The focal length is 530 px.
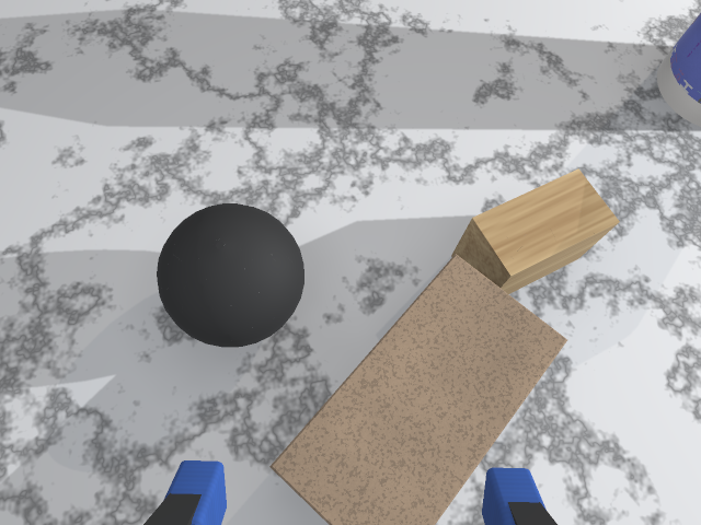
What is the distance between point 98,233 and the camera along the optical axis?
0.953 ft

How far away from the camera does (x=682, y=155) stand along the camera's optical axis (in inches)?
12.95

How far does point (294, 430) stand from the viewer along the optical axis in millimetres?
256

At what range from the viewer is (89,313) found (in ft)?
0.896

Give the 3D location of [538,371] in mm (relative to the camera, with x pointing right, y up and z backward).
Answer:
(77, -45, -219)

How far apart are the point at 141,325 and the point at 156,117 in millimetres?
130

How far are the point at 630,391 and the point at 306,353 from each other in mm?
165

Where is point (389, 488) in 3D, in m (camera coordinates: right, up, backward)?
(0.014, -0.084, -0.199)

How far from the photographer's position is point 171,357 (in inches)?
10.49

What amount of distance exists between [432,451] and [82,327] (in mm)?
183

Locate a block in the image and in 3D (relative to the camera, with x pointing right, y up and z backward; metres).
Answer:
(536, 232), at (0.087, 0.014, -0.252)

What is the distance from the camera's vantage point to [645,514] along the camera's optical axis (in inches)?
9.78

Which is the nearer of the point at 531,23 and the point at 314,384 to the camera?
the point at 314,384

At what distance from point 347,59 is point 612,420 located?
0.855 ft

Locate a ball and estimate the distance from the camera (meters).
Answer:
(230, 275), 0.216 meters

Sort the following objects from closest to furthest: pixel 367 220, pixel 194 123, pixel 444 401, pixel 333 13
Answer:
pixel 444 401 → pixel 367 220 → pixel 194 123 → pixel 333 13

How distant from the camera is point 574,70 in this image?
351mm

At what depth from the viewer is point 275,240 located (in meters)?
0.230

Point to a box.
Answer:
(421,405)
